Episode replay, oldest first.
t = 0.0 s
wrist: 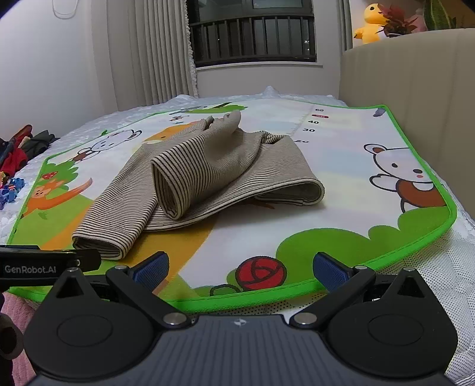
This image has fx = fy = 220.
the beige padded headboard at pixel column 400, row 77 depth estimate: 42.7 cm.
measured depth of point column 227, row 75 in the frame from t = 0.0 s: 203.1 cm.
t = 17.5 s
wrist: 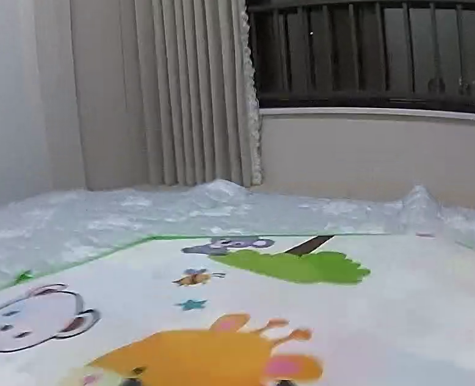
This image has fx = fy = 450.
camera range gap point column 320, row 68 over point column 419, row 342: 179.3 cm.
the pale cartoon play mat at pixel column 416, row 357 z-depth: 43.9 cm.
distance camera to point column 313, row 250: 80.2 cm.
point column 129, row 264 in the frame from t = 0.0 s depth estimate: 19.2 cm.
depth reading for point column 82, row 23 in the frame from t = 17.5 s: 209.9 cm.
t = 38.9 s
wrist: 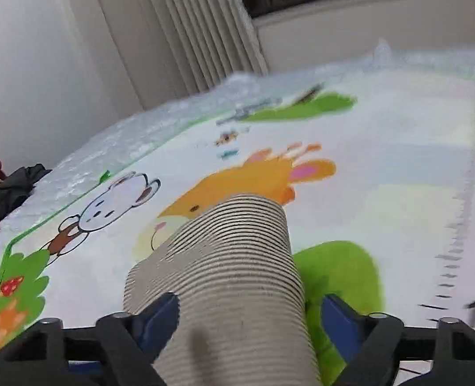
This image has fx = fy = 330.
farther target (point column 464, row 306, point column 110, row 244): Point column 110, row 244.
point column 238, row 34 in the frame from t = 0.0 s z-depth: 184.7 cm.
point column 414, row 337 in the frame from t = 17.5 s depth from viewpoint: 48.1 cm.
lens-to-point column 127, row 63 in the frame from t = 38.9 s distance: 199.8 cm.
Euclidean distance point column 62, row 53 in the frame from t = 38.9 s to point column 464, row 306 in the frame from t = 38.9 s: 204.0 cm.
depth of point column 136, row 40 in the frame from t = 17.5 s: 241.0 cm.
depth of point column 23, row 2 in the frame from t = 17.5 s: 176.3 cm.
